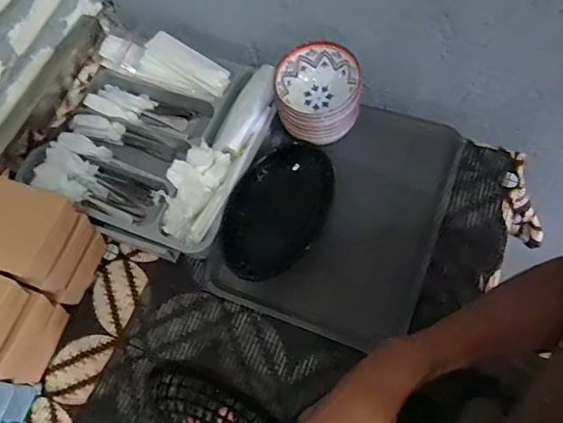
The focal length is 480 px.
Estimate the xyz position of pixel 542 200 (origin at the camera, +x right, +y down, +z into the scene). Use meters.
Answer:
(0.460, -0.020, 0.856)

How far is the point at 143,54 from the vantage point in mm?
783

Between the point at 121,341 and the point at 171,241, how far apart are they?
0.156 meters

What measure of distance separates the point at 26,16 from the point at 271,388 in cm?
64.2

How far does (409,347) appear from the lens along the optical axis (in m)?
0.419

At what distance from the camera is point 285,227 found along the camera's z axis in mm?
701

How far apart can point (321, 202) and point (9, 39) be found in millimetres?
514

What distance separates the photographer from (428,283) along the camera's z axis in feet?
2.198

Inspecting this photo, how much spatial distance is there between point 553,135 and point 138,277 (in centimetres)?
68.6

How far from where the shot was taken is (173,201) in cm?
68.0

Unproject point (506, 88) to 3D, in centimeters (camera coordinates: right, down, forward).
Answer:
(34.0, -18.6, 73.3)

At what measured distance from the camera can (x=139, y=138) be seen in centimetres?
77.5

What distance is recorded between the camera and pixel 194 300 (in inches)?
26.85

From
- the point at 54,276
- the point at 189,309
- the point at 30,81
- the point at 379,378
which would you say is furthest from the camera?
the point at 30,81

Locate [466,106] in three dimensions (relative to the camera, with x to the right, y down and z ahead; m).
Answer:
(0.304, -0.173, 0.798)

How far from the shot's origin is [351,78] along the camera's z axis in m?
0.680

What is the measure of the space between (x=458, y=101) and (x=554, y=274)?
42.5 cm

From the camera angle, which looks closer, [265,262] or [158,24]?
[265,262]

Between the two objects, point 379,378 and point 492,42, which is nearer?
point 379,378

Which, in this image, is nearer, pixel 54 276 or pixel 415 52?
pixel 54 276

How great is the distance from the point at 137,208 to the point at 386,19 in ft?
1.518

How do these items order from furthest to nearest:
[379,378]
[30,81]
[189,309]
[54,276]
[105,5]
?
[105,5] > [30,81] > [189,309] > [54,276] > [379,378]

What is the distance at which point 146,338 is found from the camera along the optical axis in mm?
662
